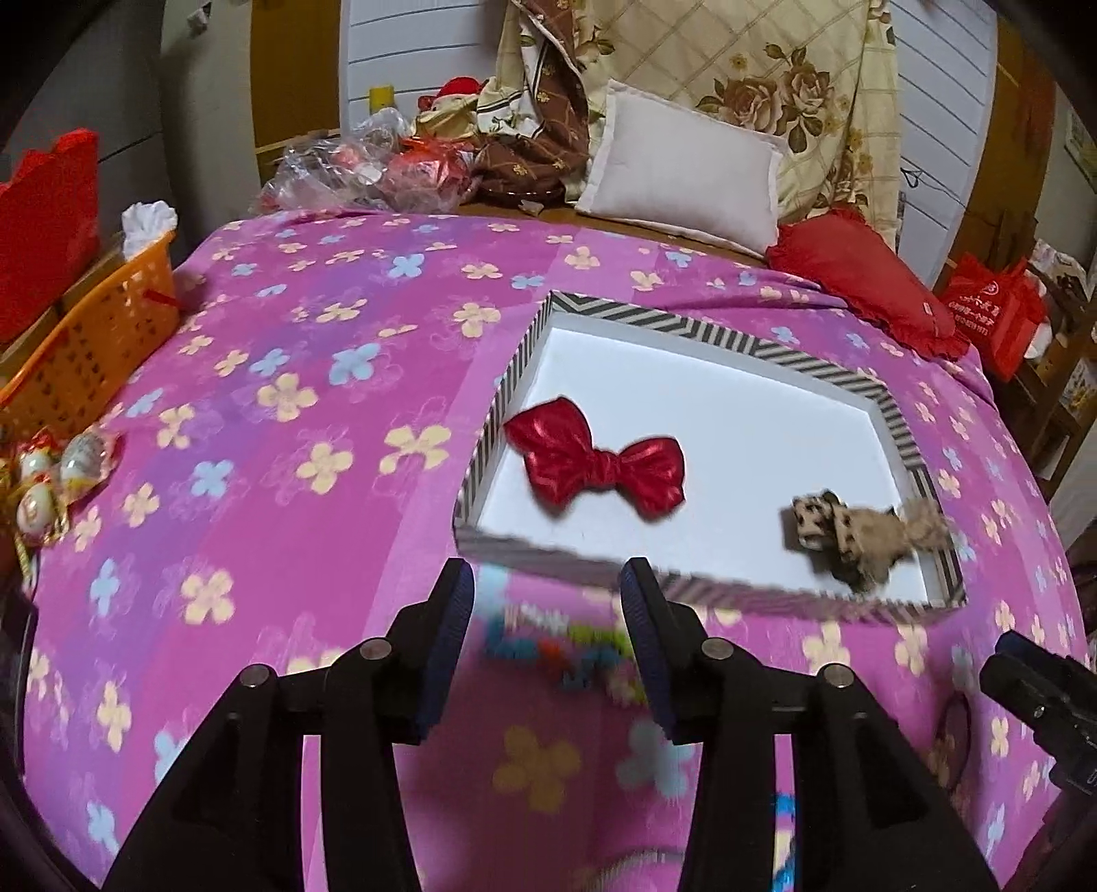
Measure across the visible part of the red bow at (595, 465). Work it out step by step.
Actual size ≈ 10.8 cm
Endpoints: (504, 431), (684, 499)
Size in pixels = √((684 − 504)² + (499 − 431)²) = 192 px
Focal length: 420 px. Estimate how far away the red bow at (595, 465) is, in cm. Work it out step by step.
Distance = focal length × actual size / size in pixels = 420 × 10.8 / 192 = 23.6 cm
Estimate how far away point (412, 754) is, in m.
0.143
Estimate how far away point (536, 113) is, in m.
0.631
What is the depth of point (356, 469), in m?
0.238
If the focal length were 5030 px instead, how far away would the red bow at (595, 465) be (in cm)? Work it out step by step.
Distance = focal length × actual size / size in pixels = 5030 × 10.8 / 192 = 282.9 cm
